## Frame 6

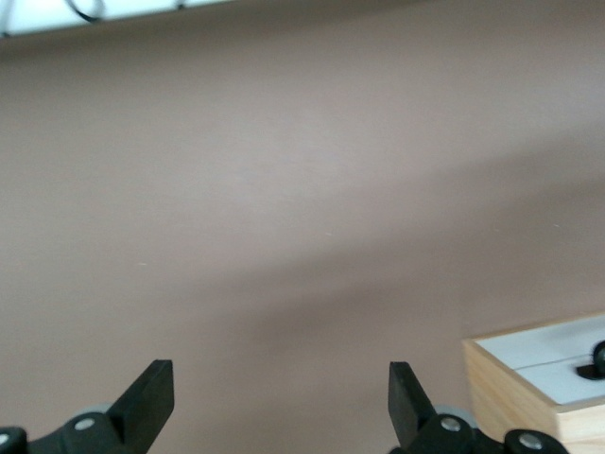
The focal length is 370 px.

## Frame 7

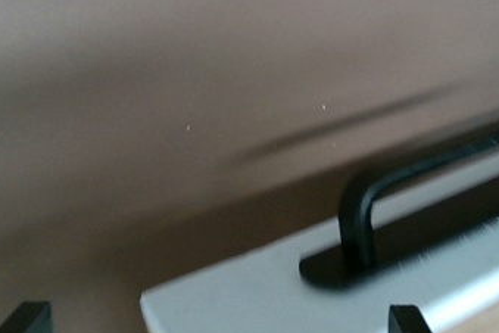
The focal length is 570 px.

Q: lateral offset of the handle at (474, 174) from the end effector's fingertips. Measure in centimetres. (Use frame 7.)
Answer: Right 11.7 cm.
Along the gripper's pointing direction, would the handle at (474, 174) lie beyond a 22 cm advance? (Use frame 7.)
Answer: No.
